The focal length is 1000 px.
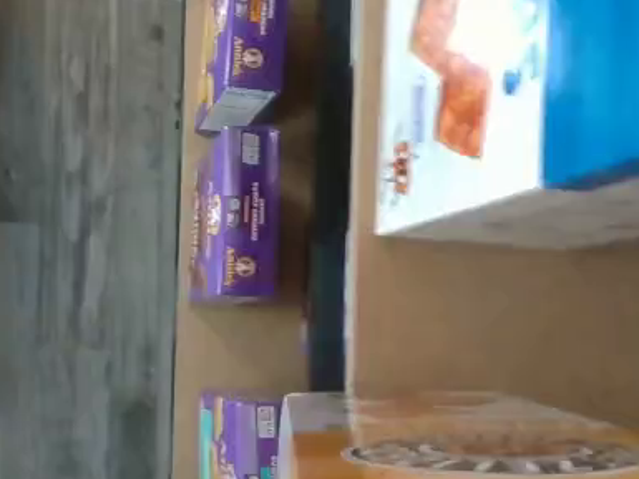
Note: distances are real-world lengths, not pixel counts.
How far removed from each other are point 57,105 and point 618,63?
0.915m

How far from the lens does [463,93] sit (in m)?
0.283

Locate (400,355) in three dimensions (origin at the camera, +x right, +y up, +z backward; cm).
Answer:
(2.9, -4.2, -36.0)

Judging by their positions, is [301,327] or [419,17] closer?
[419,17]

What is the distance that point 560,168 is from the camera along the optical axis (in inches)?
8.82

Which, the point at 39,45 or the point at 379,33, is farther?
the point at 39,45

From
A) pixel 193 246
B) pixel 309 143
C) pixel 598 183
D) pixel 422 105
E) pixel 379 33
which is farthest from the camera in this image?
pixel 309 143

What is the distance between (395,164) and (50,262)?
2.482 ft

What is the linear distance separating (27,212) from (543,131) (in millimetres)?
872

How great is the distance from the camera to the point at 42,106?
3.432ft

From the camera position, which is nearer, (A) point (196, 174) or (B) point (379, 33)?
(B) point (379, 33)

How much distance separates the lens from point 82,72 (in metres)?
1.060

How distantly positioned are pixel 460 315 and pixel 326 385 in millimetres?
63

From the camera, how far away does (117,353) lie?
3.412 ft

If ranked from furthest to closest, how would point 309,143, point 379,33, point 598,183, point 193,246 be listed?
1. point 309,143
2. point 193,246
3. point 379,33
4. point 598,183

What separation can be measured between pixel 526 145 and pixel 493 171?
20 millimetres

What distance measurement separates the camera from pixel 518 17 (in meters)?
0.252

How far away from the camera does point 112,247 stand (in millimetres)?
1050

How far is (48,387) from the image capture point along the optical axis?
1020 mm

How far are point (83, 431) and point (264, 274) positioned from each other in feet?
1.115

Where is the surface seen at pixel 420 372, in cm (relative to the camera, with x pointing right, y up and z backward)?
(3.7, -4.8, -36.1)

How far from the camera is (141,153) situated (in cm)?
106.7

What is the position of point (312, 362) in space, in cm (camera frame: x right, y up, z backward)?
(-0.3, -5.0, -40.9)
